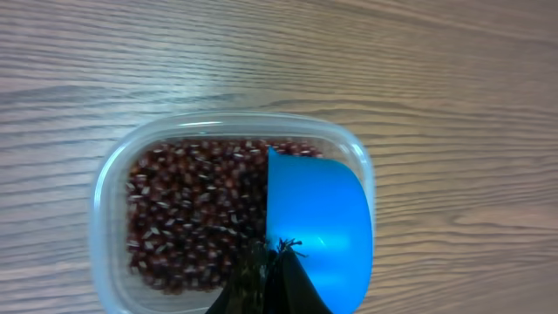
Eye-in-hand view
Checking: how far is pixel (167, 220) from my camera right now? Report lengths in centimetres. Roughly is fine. 16
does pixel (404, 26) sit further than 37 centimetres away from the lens no
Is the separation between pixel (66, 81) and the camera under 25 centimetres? yes
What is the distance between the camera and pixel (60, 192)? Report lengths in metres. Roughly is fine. 0.19
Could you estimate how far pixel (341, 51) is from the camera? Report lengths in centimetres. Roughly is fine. 25
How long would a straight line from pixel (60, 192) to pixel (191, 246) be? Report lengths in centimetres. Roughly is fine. 10
